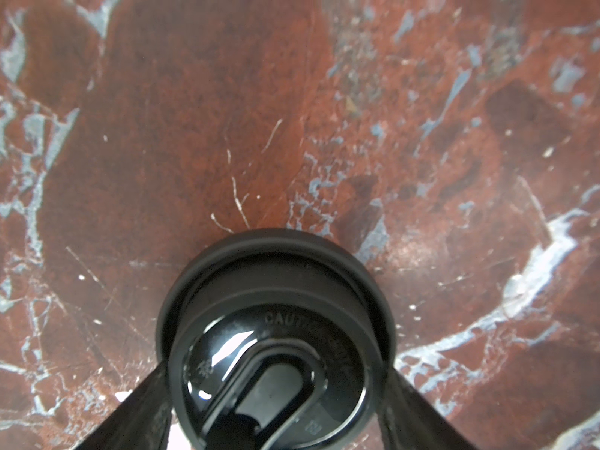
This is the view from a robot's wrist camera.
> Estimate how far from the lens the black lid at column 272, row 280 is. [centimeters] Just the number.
7.5
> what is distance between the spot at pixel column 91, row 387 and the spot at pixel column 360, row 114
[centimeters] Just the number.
14.9
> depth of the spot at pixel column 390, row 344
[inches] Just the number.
3.9
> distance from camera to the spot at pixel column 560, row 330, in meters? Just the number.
0.111
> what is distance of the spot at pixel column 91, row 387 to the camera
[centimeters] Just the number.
10.1
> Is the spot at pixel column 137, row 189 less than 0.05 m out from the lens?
No
